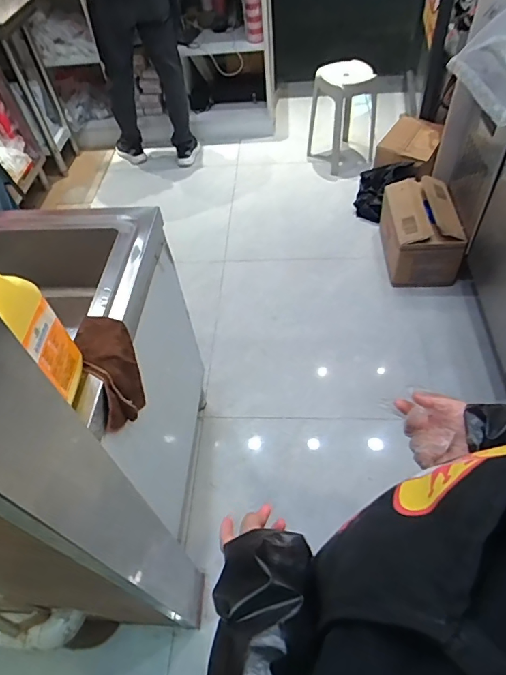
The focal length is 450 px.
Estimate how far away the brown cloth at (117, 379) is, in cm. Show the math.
Edges: (85, 316), (121, 428)
Physical span ≈ 21.0 cm
Span in pixels = √((121 - 85)² + (428 - 316)²) = 118 px
Distance = focal length × physical span / span in pixels = 450 × 21.0 / 118 = 80.1 cm
